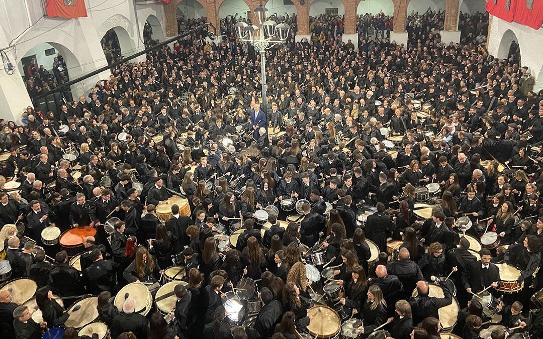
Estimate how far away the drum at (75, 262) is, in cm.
770.3
